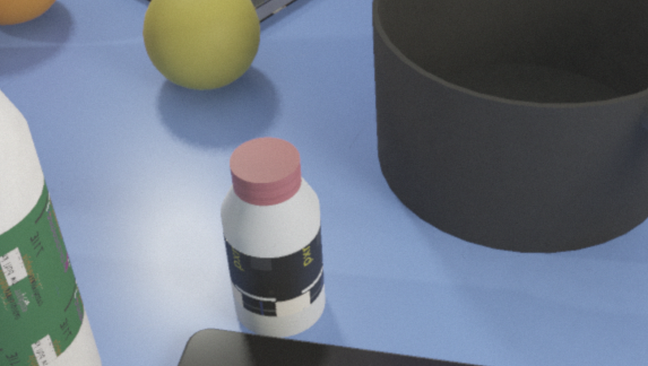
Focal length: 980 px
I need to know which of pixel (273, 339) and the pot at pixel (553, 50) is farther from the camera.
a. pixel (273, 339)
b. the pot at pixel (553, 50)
b
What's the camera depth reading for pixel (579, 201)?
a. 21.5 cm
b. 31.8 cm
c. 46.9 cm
c
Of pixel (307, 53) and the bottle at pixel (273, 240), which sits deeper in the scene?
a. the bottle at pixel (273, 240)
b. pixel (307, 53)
b
